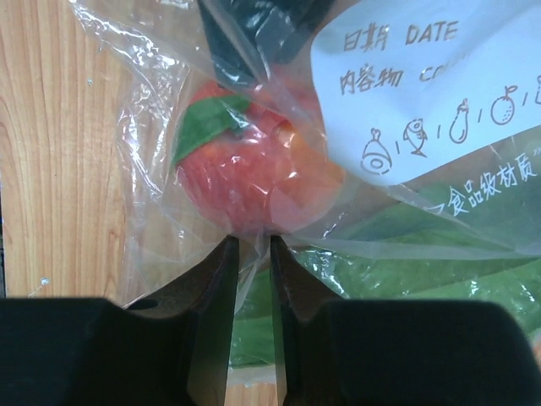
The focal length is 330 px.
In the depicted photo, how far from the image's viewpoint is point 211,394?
3.35 inches

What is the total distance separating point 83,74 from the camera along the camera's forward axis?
153 millimetres

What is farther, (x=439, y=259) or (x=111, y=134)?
(x=439, y=259)

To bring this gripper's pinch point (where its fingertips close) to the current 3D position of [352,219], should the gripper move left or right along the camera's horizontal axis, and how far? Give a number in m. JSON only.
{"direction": "right", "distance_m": 0.049}

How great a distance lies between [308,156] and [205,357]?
9.1 cm

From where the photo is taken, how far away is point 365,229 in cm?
17.3

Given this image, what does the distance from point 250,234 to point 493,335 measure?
0.404 ft

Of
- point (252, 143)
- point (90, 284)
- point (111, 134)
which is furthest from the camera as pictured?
point (90, 284)

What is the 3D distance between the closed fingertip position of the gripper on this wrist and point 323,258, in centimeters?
4.9

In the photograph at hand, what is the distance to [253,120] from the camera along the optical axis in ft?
0.452

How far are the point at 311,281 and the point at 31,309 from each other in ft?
0.231

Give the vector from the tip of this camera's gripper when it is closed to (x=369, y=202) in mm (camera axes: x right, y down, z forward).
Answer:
(58, -19, 17)

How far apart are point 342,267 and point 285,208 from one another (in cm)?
6.1

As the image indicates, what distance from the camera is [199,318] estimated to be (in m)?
0.067

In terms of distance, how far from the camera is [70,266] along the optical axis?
0.180m

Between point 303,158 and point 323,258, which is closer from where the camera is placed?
point 303,158

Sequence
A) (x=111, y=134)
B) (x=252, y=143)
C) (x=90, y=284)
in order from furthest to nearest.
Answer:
(x=90, y=284), (x=111, y=134), (x=252, y=143)

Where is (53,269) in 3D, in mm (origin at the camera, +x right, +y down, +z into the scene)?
(-118, 38, 179)

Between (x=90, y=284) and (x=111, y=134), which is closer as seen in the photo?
(x=111, y=134)

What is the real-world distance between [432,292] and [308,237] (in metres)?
0.090

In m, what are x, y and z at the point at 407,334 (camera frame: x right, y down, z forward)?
(0.013, 0.013, 0.031)

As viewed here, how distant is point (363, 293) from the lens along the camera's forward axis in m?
0.190

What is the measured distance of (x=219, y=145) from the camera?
138 mm

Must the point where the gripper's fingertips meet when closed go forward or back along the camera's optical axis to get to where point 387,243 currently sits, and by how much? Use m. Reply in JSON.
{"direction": "forward", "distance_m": 0.031}

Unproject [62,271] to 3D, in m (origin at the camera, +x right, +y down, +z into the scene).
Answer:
(-0.114, 0.039, 0.180)

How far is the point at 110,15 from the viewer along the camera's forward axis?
148 millimetres

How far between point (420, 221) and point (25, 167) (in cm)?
20.3
